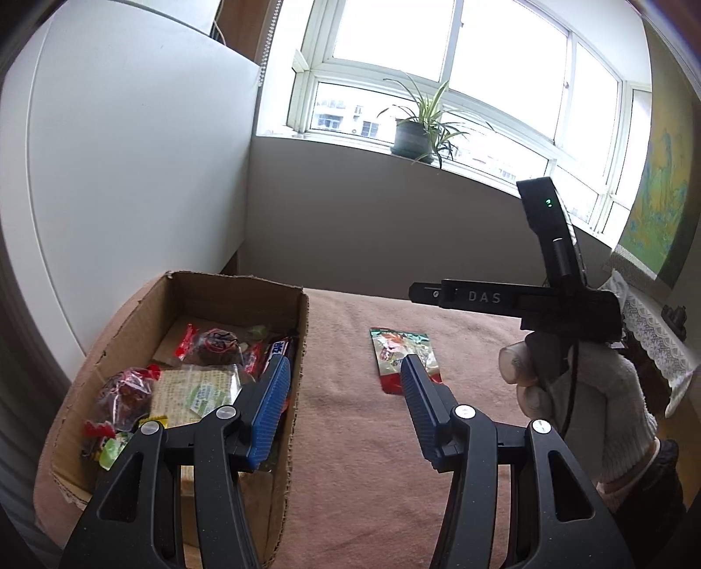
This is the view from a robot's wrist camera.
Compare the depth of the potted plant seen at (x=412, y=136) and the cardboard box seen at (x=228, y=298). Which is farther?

I think the potted plant.

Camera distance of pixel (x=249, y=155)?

Around 640 mm.

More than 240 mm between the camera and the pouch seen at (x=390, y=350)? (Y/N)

Y

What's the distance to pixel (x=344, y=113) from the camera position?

About 1219 mm from the camera.

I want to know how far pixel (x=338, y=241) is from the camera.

The depth is 788 mm.

